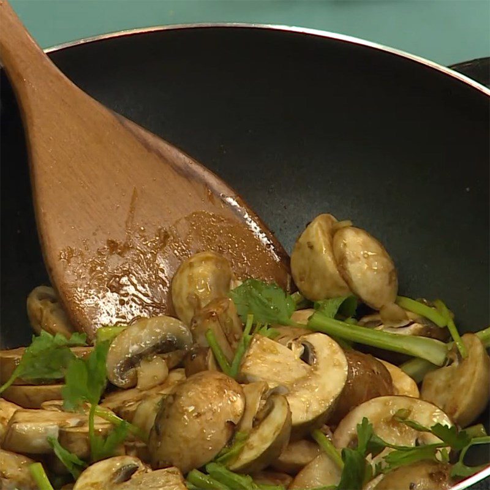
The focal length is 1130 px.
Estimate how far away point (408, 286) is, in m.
0.422
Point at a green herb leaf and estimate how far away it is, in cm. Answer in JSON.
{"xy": [263, 302], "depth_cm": 39.7}
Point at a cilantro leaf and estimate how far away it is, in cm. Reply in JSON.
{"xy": [86, 378], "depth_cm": 36.1}
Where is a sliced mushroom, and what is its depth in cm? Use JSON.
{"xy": [388, 421], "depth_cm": 35.5}
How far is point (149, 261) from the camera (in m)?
0.416
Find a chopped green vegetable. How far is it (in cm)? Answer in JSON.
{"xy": [380, 338], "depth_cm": 38.7}
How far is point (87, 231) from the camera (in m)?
0.414
